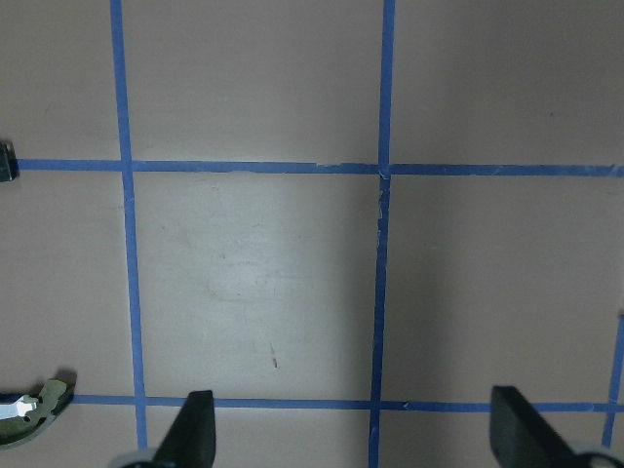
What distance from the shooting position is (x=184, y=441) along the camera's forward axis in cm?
11.6

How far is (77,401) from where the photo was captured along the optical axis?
46.5cm

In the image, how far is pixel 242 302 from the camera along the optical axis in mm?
444

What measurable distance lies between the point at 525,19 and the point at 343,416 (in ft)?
1.351

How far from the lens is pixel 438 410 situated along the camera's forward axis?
46.2 centimetres

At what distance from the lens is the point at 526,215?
42.5 centimetres

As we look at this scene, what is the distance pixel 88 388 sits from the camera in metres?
0.462

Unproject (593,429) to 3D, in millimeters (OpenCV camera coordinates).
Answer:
(287, 199, 463)

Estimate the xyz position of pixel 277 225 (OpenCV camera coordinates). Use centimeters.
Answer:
(-3.5, -1.0, 43.0)

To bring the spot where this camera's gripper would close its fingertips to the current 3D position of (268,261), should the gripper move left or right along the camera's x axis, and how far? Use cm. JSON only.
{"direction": "left", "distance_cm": 5.7}

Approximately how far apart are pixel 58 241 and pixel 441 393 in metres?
0.406

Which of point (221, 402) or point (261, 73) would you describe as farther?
point (221, 402)

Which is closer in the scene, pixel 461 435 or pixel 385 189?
pixel 385 189

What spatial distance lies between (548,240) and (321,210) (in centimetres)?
21.7

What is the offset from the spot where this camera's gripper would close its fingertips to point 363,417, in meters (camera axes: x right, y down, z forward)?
(0.037, 0.129, 0.304)

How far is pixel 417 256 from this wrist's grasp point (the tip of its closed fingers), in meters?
0.289

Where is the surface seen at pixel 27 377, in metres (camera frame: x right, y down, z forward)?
(-0.293, 0.145, 0.461)

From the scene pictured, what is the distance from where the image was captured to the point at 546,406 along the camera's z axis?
0.459 m

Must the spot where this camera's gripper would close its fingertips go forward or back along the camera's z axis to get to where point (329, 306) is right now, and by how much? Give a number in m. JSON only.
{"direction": "forward", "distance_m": 0.283}

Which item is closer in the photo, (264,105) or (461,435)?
(264,105)

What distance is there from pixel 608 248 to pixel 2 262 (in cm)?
58.5

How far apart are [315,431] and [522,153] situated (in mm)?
340

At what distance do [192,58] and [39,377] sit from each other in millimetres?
353

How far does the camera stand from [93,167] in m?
0.422

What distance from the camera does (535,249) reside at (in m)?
0.431
